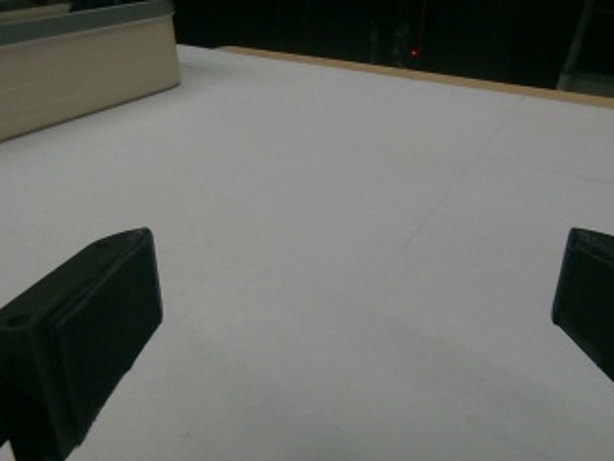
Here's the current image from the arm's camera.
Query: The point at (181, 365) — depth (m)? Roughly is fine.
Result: That's 0.17 m.
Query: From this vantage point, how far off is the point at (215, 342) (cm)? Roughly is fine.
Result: It's 18 cm away.
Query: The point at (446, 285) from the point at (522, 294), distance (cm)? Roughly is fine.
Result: roughly 3 cm
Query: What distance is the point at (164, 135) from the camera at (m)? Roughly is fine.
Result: Roughly 0.37 m.
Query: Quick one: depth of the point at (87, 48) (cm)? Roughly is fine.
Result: Estimated at 39 cm.
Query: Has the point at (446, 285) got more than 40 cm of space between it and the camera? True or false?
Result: False
